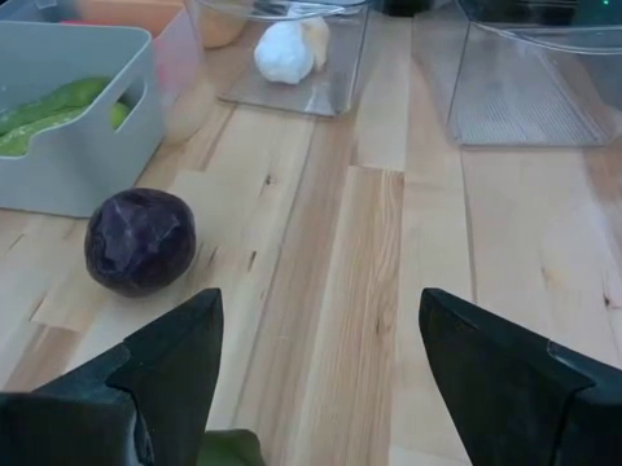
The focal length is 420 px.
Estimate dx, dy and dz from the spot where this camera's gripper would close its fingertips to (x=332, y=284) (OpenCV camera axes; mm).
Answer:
(10, 11, 151)

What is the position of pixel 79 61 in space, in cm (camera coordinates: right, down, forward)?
(-19.7, -14.6, 34.3)

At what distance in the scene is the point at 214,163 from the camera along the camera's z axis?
336 mm

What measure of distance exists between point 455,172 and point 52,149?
0.923 ft

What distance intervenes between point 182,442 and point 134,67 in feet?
0.916

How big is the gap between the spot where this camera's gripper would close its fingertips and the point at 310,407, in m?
0.122

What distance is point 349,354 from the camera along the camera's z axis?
0.758 feet

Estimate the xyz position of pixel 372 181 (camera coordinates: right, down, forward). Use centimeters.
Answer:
(4.6, -3.9, 32.3)

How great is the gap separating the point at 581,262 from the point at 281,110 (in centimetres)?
26.2

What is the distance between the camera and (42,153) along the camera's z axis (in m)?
0.244

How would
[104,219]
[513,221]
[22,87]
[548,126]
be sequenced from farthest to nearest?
[22,87] > [548,126] > [513,221] > [104,219]

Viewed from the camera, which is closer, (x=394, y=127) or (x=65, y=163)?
(x=65, y=163)

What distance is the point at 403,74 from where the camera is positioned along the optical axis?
1.409ft

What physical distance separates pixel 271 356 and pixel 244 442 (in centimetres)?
6.1

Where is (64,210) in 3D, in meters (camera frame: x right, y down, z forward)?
(-0.177, -0.016, 0.288)

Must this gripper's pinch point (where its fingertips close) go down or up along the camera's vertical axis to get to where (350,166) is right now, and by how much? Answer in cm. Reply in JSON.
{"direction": "up", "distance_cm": 7.3}

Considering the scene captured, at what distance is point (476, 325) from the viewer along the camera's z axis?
84 mm

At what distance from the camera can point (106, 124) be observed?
0.266 meters

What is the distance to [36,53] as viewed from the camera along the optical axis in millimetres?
343

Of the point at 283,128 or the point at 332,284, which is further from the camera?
the point at 283,128

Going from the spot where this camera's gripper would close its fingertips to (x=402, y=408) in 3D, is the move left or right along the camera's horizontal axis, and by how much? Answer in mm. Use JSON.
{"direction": "right", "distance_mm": 43}

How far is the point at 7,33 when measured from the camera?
33.2 centimetres

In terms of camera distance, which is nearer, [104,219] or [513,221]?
[104,219]

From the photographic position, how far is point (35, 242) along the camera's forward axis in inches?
10.96

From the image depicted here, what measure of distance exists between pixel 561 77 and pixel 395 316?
0.664 feet

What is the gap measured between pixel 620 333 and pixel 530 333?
21.1 centimetres

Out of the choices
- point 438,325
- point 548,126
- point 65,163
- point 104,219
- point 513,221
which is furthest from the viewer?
point 548,126
